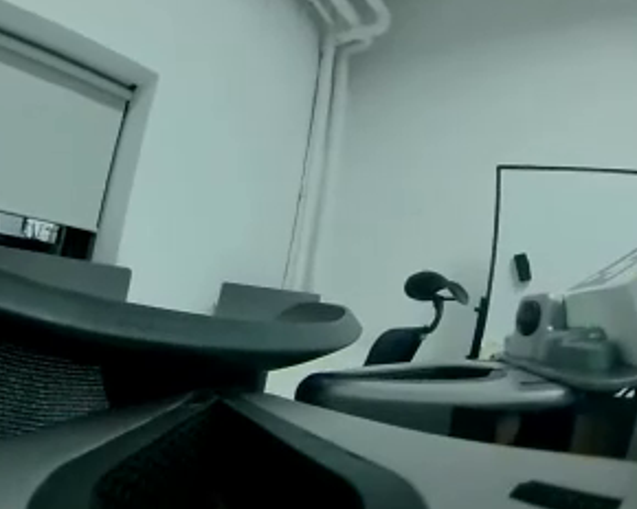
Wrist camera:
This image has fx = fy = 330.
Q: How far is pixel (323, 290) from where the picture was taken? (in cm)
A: 204.9 cm
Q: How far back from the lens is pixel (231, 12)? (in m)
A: 1.333 m
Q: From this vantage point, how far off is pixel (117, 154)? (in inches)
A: 43.3 in
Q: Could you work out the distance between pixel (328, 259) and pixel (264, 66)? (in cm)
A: 116.3 cm
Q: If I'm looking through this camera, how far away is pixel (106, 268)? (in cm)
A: 88.8 cm
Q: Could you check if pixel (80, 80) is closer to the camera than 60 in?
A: yes
